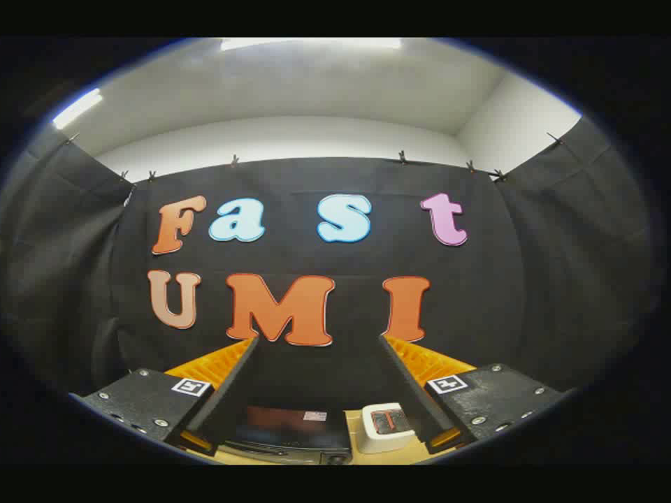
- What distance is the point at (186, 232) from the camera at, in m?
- It's roughly 0.809 metres from the lens.
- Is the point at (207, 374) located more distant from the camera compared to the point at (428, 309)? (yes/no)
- No
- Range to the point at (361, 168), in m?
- About 0.899 metres.
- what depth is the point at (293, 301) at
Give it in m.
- Estimated at 0.728 metres.
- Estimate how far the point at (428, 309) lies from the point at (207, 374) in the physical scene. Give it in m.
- It comes to 0.769 metres.
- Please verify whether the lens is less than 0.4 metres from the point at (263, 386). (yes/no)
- No
